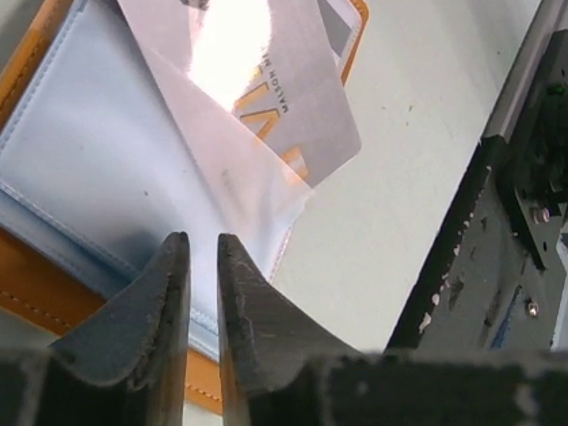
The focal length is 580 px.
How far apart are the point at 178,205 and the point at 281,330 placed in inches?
2.89

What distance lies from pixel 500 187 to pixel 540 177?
0.155ft

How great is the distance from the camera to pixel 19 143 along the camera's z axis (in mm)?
118

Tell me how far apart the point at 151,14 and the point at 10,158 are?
0.172 feet

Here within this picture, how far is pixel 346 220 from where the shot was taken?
0.231 metres

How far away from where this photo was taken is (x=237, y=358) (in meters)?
0.074

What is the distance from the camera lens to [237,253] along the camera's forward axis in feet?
0.419

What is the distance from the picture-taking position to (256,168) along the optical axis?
0.174 m

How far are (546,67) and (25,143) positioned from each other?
15.35 inches

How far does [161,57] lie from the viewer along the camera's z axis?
147mm

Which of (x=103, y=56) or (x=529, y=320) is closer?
(x=103, y=56)

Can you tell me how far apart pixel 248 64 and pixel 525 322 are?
0.252 m

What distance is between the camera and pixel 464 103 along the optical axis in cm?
32.9

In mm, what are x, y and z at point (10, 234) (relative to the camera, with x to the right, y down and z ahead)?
(-58, 5, 118)

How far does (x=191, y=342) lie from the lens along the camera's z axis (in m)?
0.155

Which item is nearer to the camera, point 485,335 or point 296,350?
point 296,350

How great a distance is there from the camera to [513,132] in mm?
371

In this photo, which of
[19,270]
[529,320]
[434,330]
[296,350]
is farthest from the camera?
[529,320]

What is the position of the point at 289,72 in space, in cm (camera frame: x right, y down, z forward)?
(0.1, -4.3, 17.8)

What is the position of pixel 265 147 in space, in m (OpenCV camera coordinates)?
(-0.006, -0.020, 0.176)

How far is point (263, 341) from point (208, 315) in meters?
0.080

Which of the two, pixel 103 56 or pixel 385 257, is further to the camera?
pixel 385 257

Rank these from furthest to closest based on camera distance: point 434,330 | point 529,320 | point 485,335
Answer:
point 529,320
point 485,335
point 434,330
